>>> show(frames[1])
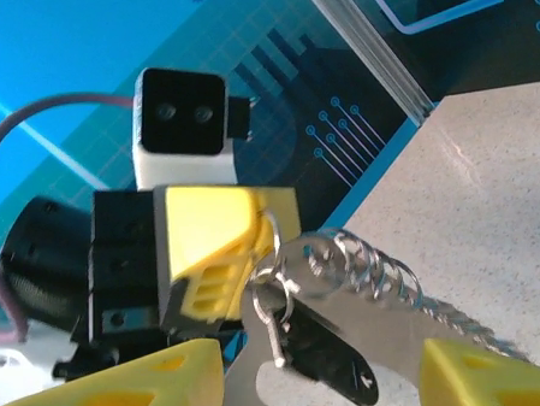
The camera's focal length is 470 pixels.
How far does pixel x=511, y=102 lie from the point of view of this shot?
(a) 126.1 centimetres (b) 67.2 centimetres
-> (b)
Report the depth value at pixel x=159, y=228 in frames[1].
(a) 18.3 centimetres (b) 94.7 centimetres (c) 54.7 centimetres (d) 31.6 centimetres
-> (a)
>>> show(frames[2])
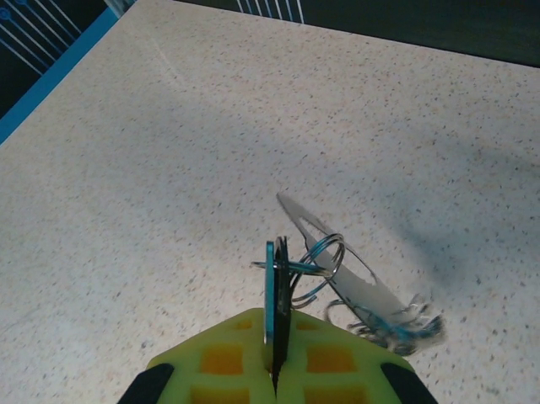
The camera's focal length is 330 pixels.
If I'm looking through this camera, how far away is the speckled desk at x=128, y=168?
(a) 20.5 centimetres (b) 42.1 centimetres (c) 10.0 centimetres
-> (b)
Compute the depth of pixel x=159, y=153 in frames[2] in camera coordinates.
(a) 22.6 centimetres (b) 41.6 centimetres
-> (b)
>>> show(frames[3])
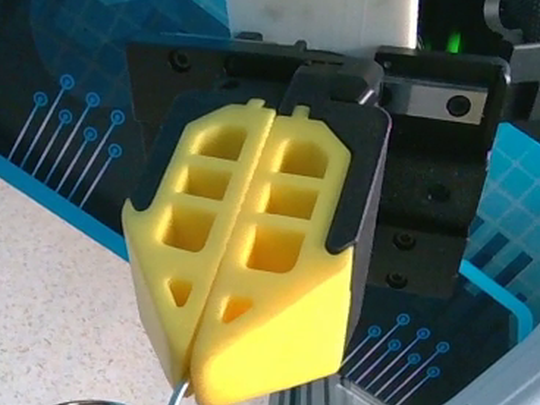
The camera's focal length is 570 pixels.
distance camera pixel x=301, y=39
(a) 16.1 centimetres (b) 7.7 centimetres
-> (a)
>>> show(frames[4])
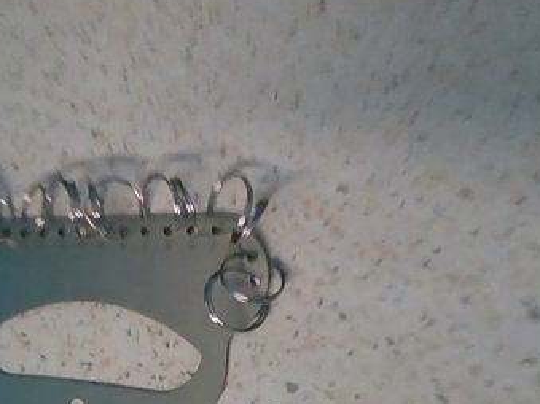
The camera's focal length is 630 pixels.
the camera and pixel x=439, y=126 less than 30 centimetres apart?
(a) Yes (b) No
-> (a)
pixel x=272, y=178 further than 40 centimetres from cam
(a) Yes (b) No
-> (b)
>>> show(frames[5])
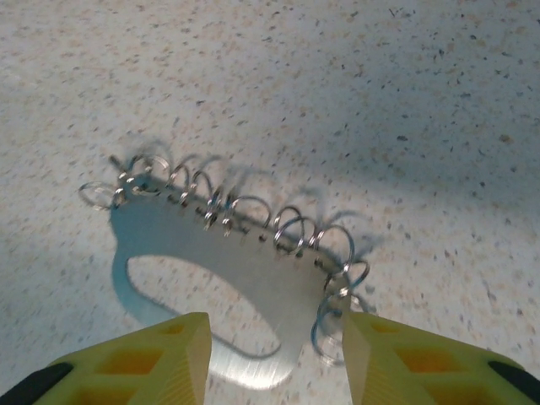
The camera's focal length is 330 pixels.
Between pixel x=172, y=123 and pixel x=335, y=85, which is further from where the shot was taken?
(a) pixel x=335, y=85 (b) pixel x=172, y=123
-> (b)
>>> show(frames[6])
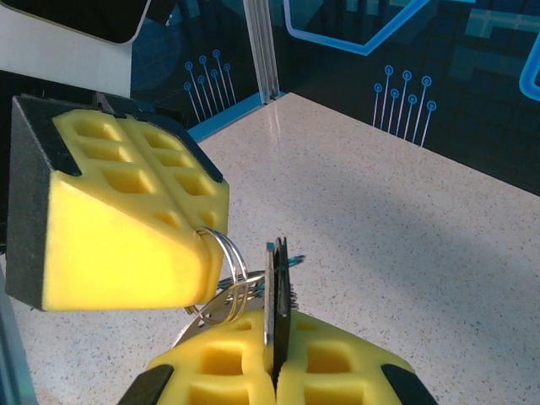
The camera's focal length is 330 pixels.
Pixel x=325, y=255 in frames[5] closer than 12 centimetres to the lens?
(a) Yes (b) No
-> (b)
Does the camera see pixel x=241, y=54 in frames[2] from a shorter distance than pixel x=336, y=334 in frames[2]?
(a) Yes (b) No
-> (b)
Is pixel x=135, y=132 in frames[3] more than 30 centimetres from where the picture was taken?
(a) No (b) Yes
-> (b)
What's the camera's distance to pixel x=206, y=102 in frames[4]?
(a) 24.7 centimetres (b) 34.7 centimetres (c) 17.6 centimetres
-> (a)
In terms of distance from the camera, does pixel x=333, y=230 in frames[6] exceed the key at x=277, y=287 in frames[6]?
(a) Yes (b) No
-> (a)
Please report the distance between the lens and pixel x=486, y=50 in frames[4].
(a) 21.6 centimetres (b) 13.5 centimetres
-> (a)
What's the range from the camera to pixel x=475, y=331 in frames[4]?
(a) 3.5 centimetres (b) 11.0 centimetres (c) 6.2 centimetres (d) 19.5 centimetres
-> (d)
